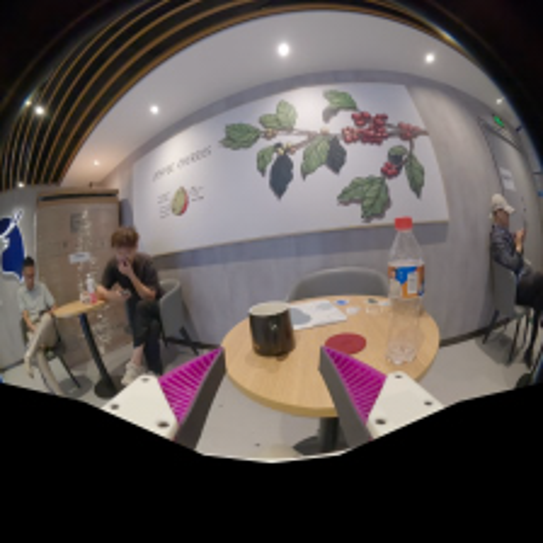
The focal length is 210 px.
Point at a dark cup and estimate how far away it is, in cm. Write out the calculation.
Position in the image: (270, 330)
Edges: (250, 328), (292, 328)
Span in pixels = 292 − 250 = 42 px
Actual span ≈ 8.6 cm
Depth = focal length × actual span ÷ span in pixels = 210 × 8.6 ÷ 42 = 43.0 cm
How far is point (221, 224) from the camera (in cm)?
167.8
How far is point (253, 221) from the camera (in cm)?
158.7
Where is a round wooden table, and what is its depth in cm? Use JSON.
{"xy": [272, 369], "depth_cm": 38.0}
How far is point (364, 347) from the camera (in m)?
0.391
